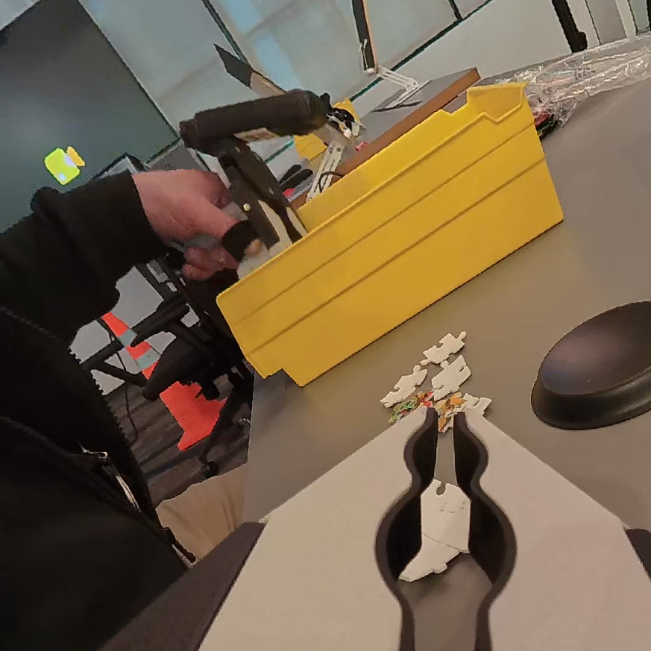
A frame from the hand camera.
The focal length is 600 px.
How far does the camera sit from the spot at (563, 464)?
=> 24.2 cm
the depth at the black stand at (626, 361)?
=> 25.7 cm
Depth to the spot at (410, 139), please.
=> 67.1 cm
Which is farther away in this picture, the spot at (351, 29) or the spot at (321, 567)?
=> The spot at (351, 29)
